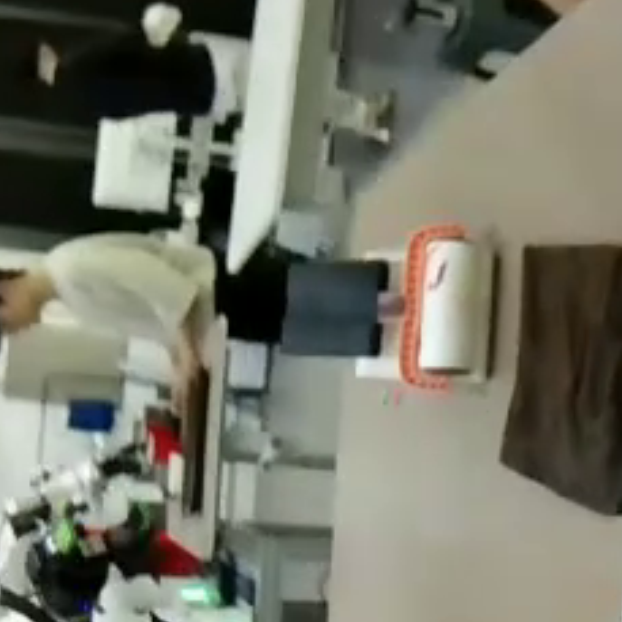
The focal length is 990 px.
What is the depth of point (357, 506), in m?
1.156
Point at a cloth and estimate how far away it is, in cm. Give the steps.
Pixel: (579, 330)
Edge pixels: (564, 494), (582, 248)
Apparent size = √((582 - 564)² + (494 - 248)²) = 247 px
Real size ≈ 16.4 cm
Distance = focal length · real size / apparent size = 990 · 16.4 / 247 = 65.7 cm
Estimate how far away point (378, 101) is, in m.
4.333
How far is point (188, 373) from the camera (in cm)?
251.2
